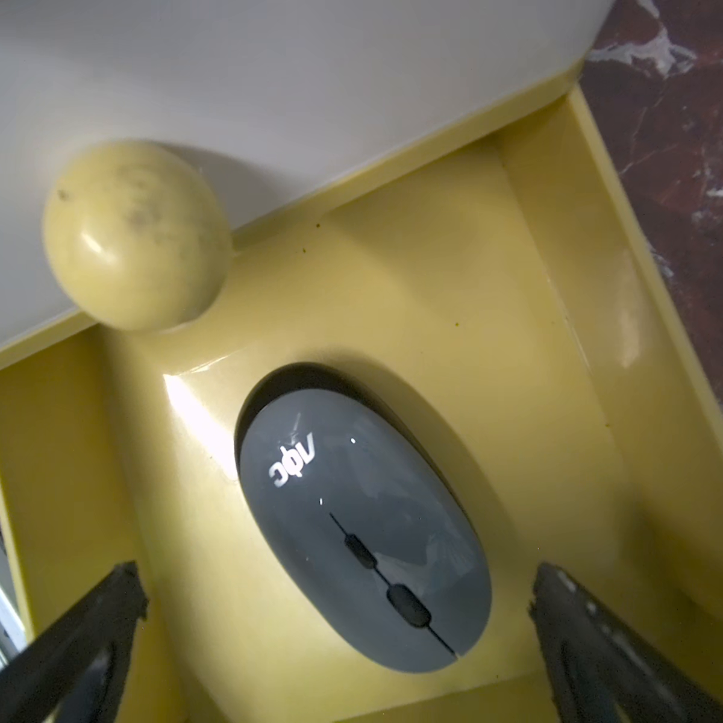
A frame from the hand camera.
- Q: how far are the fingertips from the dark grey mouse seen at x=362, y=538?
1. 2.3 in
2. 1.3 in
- 2
